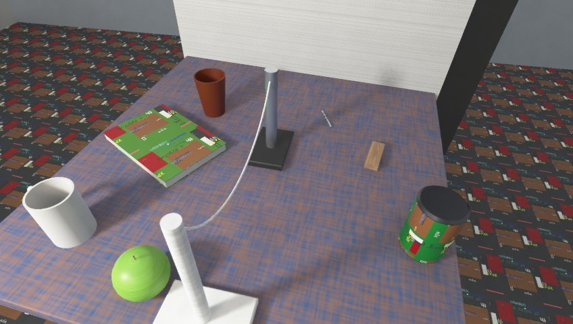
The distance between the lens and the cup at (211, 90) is 74cm.
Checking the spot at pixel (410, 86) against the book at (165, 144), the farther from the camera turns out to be the spot at pixel (410, 86).
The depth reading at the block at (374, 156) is 69cm.
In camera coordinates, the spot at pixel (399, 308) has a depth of 47cm.
